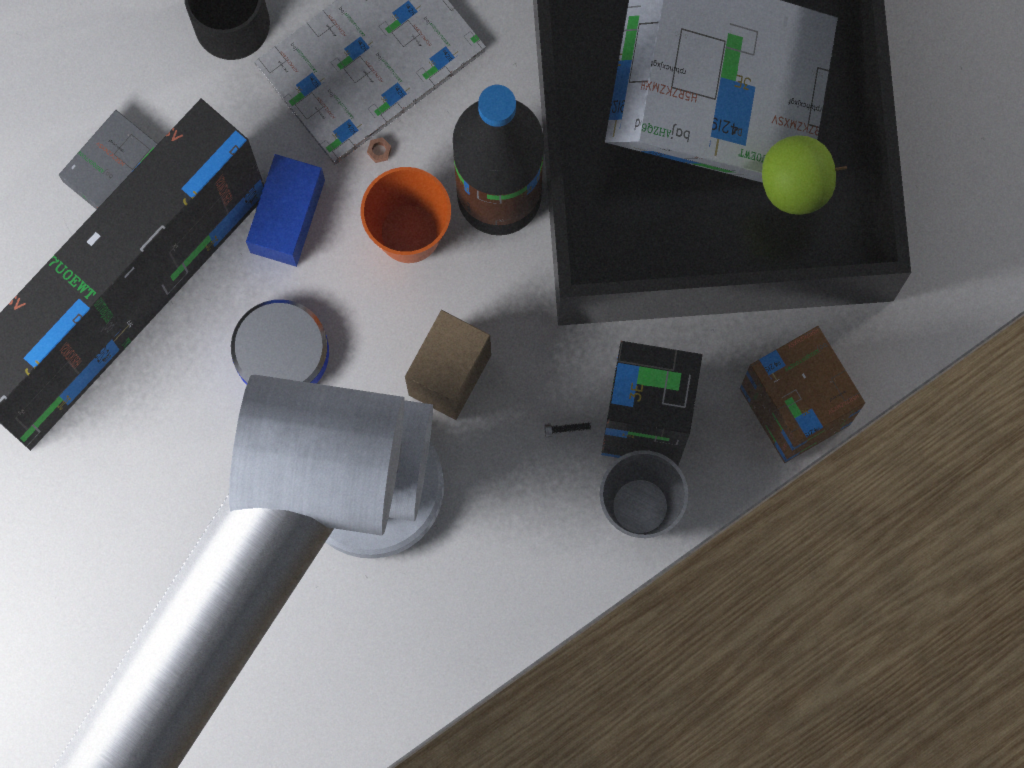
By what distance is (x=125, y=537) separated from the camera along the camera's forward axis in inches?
100.42

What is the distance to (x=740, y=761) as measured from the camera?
3366 mm

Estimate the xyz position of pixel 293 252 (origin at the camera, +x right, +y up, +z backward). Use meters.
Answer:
(-0.192, 0.116, -2.549)

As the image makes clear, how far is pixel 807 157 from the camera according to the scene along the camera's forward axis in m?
2.479

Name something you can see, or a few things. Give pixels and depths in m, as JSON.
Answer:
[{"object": "bolt", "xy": [566, 428], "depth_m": 2.558}, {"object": "block", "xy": [285, 210], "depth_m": 2.555}]

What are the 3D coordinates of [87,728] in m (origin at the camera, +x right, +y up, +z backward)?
(-0.298, -0.242, -2.034)

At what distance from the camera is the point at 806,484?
342.3cm

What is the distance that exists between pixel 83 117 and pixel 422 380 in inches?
16.36

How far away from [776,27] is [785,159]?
0.422 ft

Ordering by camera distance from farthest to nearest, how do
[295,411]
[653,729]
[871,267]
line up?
[653,729] → [871,267] → [295,411]

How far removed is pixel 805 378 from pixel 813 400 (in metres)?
0.020

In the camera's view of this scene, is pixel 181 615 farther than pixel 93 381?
No

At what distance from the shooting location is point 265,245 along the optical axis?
8.365 ft

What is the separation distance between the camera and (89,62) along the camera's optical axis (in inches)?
103.46

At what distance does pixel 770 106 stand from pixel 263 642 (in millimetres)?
644

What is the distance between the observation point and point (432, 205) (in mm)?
2573

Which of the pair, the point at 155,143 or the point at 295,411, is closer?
the point at 295,411

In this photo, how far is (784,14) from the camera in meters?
2.534
